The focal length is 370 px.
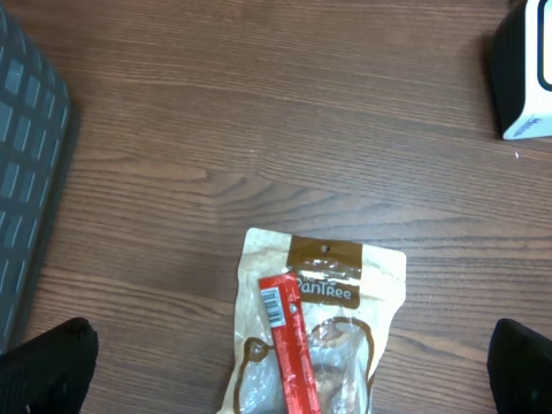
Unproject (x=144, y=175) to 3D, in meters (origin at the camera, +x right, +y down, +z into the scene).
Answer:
(-0.133, -0.032, 0.382)

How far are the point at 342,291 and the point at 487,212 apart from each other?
0.171m

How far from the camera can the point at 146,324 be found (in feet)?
1.166

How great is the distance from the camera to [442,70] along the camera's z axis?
1.296 ft

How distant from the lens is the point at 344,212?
371 millimetres

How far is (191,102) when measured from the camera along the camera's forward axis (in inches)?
15.55

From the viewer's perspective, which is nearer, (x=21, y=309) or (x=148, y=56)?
(x=21, y=309)

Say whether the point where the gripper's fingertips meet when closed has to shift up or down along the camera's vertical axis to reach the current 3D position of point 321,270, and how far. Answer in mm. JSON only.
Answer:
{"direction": "down", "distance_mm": 25}

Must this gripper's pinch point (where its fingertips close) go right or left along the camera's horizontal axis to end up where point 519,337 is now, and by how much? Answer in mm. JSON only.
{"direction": "right", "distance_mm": 51}

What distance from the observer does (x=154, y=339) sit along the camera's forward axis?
1.157ft

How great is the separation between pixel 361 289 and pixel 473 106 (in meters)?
0.229

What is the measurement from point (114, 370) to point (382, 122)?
14.04 inches

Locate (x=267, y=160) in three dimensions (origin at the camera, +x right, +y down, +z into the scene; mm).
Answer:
(-8, -47, 382)

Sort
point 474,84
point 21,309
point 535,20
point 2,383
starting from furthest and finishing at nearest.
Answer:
1. point 474,84
2. point 21,309
3. point 535,20
4. point 2,383

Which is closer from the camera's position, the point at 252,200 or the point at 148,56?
the point at 252,200

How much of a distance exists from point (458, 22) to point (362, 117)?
0.158 m

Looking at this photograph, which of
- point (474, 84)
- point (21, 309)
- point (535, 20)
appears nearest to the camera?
point (535, 20)

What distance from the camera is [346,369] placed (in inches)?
12.78

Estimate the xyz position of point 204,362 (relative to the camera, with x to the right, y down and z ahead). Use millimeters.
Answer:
(-67, 145, 348)

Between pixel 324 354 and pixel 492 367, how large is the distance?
0.835 feet

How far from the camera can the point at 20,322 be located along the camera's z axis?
35.2 centimetres

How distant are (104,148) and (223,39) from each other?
0.172 meters

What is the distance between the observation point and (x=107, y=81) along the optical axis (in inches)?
15.80

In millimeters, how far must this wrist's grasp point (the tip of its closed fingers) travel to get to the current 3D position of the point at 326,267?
256

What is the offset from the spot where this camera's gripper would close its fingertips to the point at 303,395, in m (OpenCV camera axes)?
(0.020, 0.122, 0.213)

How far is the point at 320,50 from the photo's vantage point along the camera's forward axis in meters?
0.402

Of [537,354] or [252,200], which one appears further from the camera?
[252,200]
